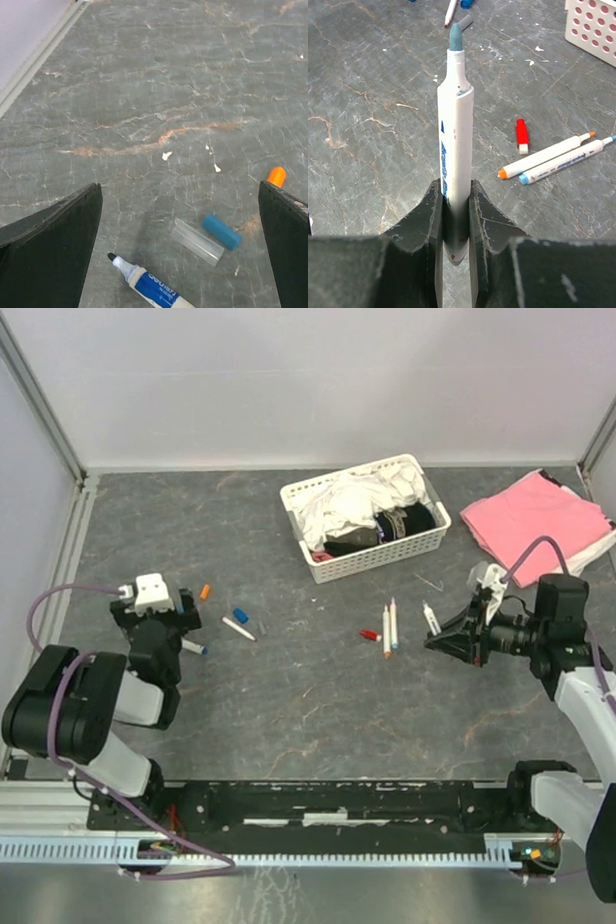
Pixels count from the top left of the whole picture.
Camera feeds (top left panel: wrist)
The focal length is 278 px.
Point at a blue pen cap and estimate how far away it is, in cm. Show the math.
Position in the image: (222, 232)
Opposite edges: (203, 219), (238, 245)
Size in pixels = sqrt((238 - 203)**2 + (245 - 219)**2) = 44 px
Real size ~ 3.1 cm
Distance = focal length * real size / size in pixels = 278 * 3.1 / 44 = 19.6 cm
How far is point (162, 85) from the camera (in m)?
0.305
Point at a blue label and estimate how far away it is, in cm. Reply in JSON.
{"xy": [147, 285], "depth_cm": 17.9}
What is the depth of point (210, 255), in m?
0.197
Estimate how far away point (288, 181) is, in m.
0.233
